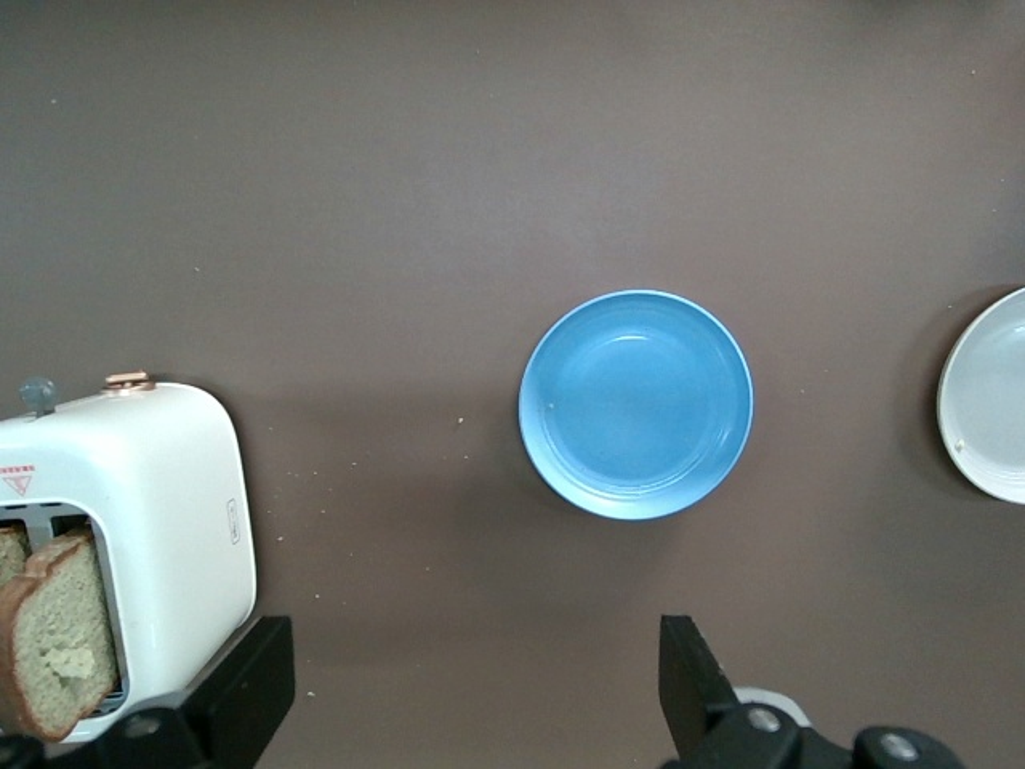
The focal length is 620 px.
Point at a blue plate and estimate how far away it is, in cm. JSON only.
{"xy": [635, 391], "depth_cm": 53.8}
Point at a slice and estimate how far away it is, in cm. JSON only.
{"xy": [58, 664], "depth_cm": 36.2}
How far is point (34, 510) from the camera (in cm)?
39.1
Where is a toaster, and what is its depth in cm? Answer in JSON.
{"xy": [136, 460], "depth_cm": 40.3}
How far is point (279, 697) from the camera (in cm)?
14.2
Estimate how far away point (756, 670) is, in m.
0.591
